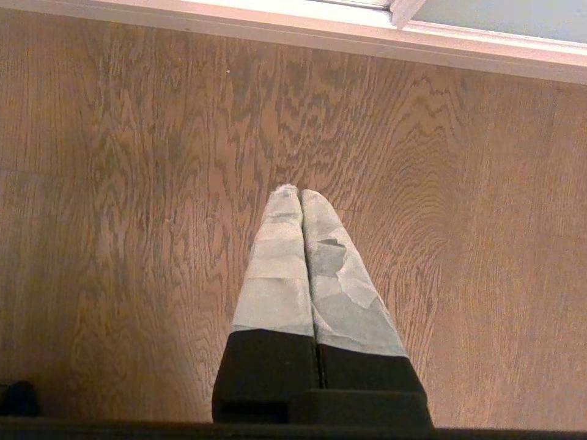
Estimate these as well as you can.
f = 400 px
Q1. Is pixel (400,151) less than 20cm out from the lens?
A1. No.

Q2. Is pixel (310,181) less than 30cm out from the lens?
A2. No.

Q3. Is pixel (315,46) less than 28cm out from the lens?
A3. No.

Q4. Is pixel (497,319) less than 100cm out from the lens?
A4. Yes.

